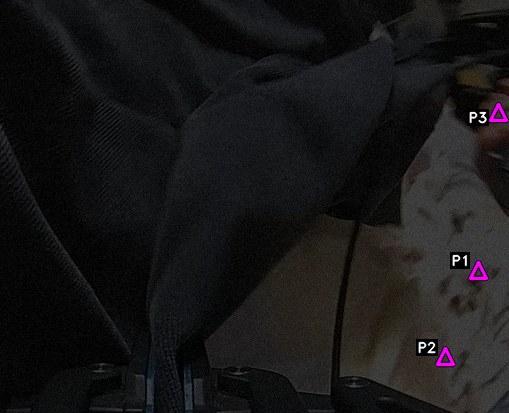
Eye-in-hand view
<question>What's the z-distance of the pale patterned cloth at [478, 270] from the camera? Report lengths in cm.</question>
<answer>62.2</answer>
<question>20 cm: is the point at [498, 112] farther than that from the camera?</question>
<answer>Yes</answer>
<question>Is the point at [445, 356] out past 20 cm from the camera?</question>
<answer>Yes</answer>
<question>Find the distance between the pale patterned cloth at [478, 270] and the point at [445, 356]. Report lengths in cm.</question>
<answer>12.3</answer>
